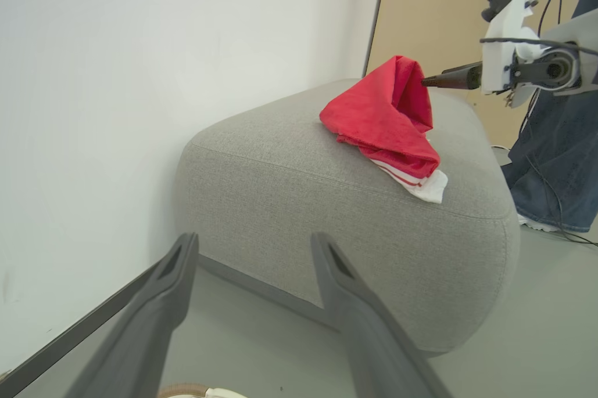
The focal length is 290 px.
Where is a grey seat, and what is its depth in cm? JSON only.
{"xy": [354, 191], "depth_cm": 38.9}
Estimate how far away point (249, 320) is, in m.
0.568
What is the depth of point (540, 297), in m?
0.634
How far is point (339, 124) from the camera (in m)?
0.432
